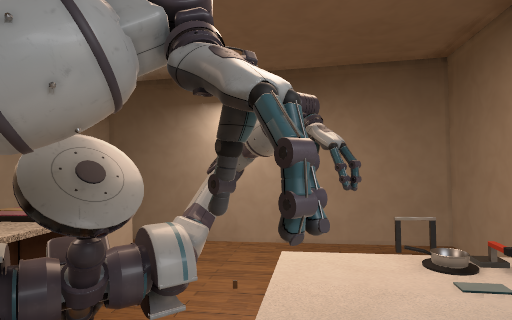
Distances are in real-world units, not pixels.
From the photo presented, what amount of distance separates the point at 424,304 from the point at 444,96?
186.68 inches

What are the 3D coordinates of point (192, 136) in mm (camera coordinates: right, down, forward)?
(-1164, -431, 5847)

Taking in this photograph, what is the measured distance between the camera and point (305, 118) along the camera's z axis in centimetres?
90.4

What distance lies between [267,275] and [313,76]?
10.973ft

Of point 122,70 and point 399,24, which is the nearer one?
point 122,70

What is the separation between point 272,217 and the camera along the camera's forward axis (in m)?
5.559

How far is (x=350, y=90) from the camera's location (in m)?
5.339

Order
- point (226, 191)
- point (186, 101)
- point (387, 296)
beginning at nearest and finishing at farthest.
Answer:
point (226, 191) → point (387, 296) → point (186, 101)

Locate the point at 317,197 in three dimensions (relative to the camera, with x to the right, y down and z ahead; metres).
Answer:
(0.047, 0.029, 0.243)

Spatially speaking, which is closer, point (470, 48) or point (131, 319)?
point (131, 319)

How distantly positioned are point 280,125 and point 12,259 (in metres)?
2.995

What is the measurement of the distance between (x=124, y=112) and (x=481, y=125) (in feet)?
18.987

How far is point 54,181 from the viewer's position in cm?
60.6

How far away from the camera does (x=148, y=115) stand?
601.4cm

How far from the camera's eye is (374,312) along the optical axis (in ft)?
3.935

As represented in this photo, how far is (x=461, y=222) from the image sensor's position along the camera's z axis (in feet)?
15.479

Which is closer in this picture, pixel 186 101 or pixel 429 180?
pixel 429 180

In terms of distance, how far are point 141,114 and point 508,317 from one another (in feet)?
19.541

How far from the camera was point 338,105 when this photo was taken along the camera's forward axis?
5.373 meters

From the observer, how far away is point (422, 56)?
5019 mm

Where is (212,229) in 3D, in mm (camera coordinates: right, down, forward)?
(-785, 1254, 5757)

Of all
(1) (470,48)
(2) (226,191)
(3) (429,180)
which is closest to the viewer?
(2) (226,191)

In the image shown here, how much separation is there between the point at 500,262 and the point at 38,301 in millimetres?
2000
